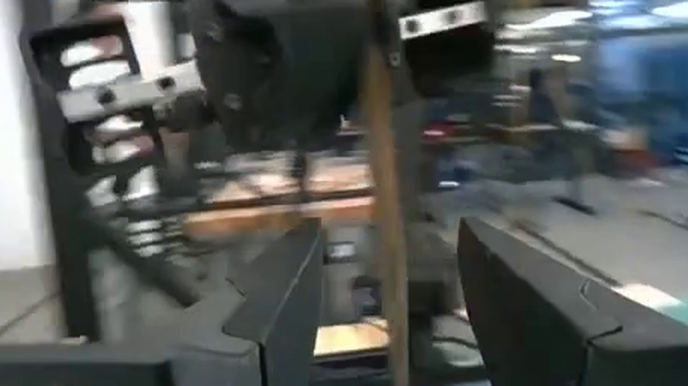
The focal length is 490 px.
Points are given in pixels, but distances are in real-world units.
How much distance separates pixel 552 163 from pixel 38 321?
13.438 feet

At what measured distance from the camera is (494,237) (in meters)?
0.094

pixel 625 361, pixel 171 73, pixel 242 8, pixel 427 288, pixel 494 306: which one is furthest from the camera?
pixel 427 288

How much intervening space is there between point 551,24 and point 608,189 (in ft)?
5.262

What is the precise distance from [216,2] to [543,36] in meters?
4.597

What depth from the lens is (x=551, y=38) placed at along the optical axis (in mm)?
4190

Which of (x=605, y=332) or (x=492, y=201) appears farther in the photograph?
(x=492, y=201)

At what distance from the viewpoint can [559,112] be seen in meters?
4.331

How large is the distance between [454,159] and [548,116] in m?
0.924

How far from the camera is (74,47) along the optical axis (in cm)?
17.3

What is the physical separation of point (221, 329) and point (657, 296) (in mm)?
852

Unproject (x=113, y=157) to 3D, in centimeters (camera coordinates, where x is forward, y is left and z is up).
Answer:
(18.5, 8.6, 1.3)

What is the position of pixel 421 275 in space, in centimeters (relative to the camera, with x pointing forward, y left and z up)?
(55.3, -8.7, -9.1)

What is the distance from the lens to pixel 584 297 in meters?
0.071

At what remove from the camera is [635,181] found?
4474 millimetres

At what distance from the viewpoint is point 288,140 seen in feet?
0.577

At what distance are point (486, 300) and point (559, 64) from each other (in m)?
4.694

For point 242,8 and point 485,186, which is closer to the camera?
point 242,8

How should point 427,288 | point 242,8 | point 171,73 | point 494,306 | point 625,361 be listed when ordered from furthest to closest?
1. point 427,288
2. point 171,73
3. point 242,8
4. point 494,306
5. point 625,361

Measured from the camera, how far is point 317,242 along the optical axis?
93 mm

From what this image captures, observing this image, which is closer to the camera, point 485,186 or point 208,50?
point 208,50

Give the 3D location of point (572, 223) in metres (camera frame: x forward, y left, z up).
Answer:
(4.050, -1.897, -0.254)

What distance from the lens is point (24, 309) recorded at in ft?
9.714
